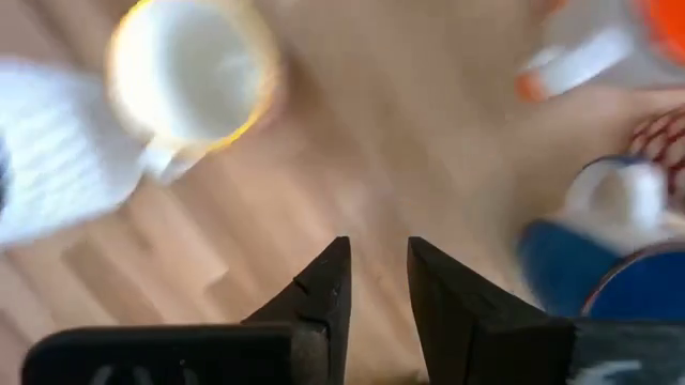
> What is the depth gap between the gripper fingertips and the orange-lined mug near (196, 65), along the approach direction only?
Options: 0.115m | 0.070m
0.115m
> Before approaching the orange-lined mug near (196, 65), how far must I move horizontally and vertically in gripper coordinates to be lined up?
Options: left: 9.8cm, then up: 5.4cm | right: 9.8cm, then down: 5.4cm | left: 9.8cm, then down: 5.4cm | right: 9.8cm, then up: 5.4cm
left: 9.8cm, then up: 5.4cm
